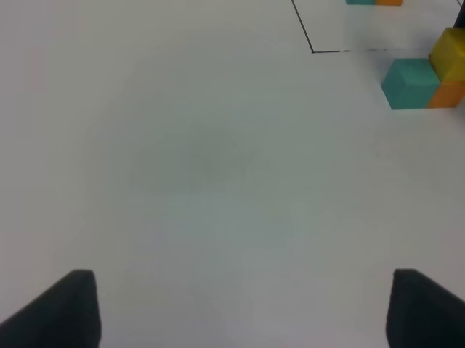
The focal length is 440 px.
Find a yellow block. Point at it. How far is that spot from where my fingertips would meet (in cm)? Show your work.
Where the fingertips would meet: at (248, 283), depth: about 12.4 cm
Yellow block: at (447, 54), depth: about 46.0 cm
Forward = object depth - fingertip depth = 46.0 - 12.4 = 33.6 cm
Right of the fingertips: about 21.5 cm
Down from the fingertips: about -15.7 cm
Distance = sqrt(forward^2 + right^2 + down^2) = sqrt(33.6^2 + 21.5^2 + (-15.7)^2) = 42.9 cm
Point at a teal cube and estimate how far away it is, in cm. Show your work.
Pixel: (410, 83)
Opposite edges: (381, 84), (439, 84)
Size in pixels = 439 - 381 = 58 px
Actual size: about 6.2 cm
Depth = focal length * actual size / size in pixels = 440 * 6.2 / 58 = 47.0 cm
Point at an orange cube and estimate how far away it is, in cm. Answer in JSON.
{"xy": [449, 94], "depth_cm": 48.9}
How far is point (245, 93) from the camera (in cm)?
48.7
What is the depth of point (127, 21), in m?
0.535
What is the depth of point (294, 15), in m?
0.579
